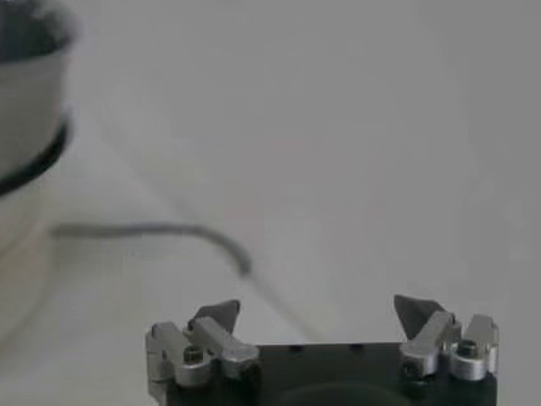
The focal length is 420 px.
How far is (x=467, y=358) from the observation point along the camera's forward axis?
0.468 ft

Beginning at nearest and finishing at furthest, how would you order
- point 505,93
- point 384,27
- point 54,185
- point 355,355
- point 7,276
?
point 355,355
point 505,93
point 384,27
point 7,276
point 54,185

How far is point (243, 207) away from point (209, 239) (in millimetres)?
74

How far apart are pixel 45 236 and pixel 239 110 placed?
23.7 centimetres

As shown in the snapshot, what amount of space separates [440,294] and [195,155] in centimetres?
30.4

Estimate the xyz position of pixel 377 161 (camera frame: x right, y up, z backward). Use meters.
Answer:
(0.093, 0.036, -0.360)

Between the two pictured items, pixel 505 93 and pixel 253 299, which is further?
pixel 253 299

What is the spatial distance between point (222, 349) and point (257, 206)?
30.1 cm

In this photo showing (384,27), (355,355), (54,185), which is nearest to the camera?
(355,355)

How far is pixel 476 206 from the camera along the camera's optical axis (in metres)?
0.32

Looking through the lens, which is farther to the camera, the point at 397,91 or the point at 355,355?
the point at 397,91

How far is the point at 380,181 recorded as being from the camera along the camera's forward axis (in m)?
0.36

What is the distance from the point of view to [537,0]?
269mm

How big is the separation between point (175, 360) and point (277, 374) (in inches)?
1.41

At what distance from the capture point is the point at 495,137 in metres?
0.30

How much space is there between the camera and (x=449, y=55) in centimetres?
30.9

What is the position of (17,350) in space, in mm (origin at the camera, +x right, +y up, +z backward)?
(-191, -112, -334)

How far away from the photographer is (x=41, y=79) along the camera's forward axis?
269 millimetres

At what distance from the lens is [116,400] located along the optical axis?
321 mm

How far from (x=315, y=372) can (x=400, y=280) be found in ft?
0.79

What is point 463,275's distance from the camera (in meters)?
0.33

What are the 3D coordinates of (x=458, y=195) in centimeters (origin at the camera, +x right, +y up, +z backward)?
(14.9, 0.6, -32.2)
